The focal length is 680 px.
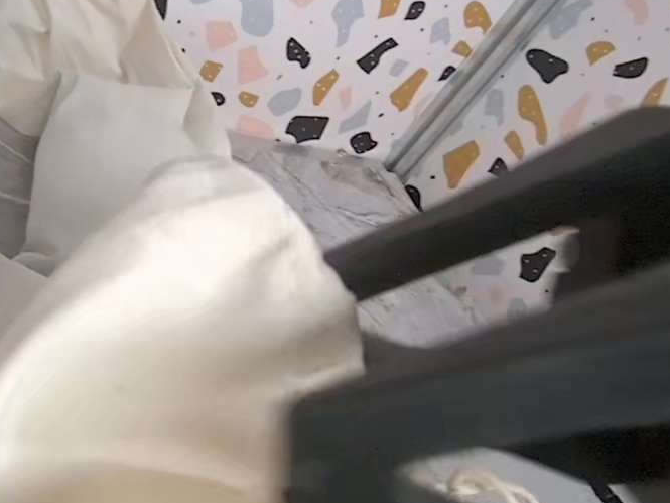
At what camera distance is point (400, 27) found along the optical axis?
74.5 centimetres

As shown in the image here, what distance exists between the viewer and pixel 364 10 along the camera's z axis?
70.0 cm

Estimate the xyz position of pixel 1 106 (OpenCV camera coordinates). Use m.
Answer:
(-0.235, -0.095, 0.458)

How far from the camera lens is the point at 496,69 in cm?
83.9

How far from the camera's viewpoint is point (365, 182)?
792mm

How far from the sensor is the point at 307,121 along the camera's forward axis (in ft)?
2.528

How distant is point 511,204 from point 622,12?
0.723 m

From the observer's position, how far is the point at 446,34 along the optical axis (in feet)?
2.597

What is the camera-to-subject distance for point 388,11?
72.0 cm

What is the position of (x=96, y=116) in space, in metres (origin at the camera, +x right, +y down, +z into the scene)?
(-0.147, -0.076, 0.406)

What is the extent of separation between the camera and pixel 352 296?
12.4 centimetres

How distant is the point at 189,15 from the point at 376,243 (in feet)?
1.699

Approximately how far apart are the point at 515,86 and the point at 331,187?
246mm

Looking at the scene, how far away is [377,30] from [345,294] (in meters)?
0.650

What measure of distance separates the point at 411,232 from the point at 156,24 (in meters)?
0.380

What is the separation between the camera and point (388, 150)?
89.1 cm

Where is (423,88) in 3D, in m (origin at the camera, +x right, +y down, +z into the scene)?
(0.090, -0.166, 0.836)
